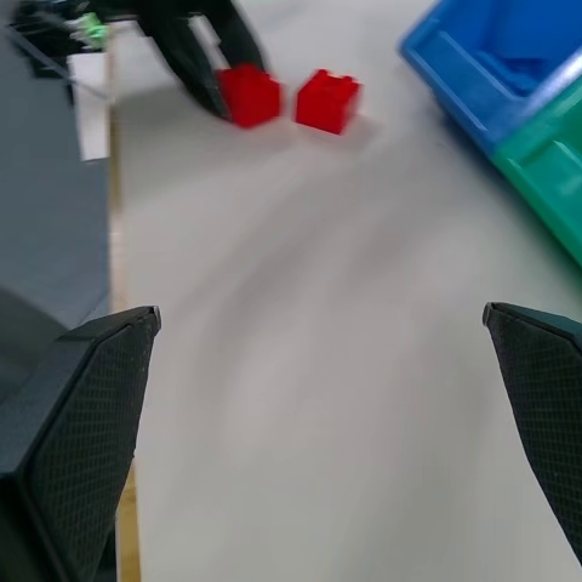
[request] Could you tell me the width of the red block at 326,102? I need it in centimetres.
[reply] 3.6
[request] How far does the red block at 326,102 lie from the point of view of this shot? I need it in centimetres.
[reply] 27.2
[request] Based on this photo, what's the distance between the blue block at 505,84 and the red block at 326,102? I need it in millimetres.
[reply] 95
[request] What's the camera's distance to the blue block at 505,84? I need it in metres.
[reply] 0.245
